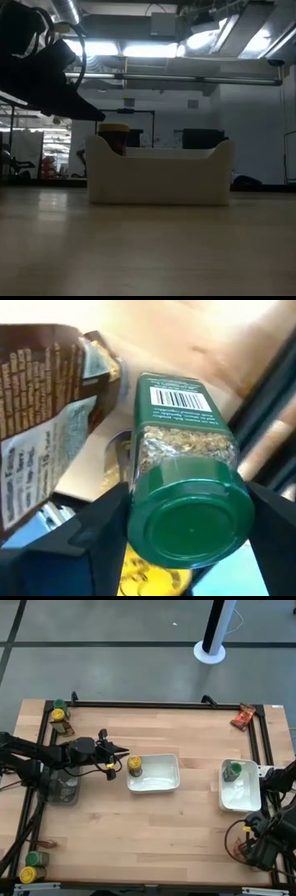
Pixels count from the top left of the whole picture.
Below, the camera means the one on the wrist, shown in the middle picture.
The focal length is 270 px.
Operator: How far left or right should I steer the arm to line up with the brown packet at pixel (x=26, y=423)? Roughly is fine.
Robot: 6 centimetres to the left
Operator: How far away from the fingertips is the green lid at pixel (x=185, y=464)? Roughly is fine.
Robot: about 2 centimetres
